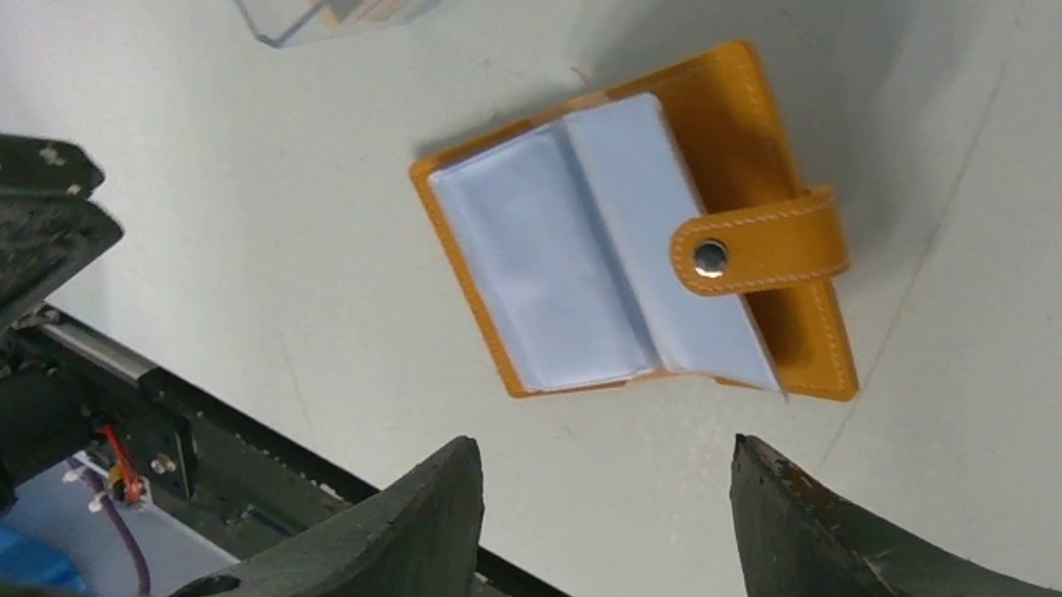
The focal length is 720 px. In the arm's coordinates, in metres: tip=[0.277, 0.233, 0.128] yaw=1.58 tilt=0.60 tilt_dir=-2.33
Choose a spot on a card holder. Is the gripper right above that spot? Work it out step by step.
Card holder: pixel (756, 251)
Where the gripper would land: (728, 306)
Error right in the picture ≈ 0.013 m
Error up in the picture ≈ 0.027 m
Picture right, in the arm's axes = (cos(yaw), sin(yaw)) = (cos(1.58), sin(1.58)) = (-0.009, 1.000)
Picture up, in the arm's axes = (-sin(yaw), cos(yaw)) = (-1.000, -0.009)
Move = error right × picture right + error up × picture up = 0.013 × (-0.009, 1.000) + 0.027 × (-1.000, -0.009) = (-0.027, 0.013) m
New position = tip + move = (0.277, 0.233) + (-0.027, 0.013) = (0.250, 0.246) m
Distance to move = √((-0.027)² + 0.013²) = 0.030 m
Lined up (within 0.02 m)? 0.030 ≥ 0.02, so no
